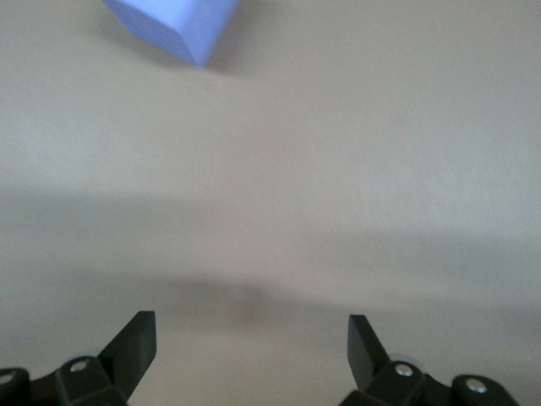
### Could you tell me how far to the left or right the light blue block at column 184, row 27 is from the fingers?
Around 4 centimetres left.

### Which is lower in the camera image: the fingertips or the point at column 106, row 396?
The point at column 106, row 396 is lower in the camera image.

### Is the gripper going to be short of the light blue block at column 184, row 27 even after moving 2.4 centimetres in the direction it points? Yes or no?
Yes

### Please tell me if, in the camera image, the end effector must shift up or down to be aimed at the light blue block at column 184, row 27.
Up from the camera's view.

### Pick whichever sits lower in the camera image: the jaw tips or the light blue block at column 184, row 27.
The jaw tips are lower in the camera image.

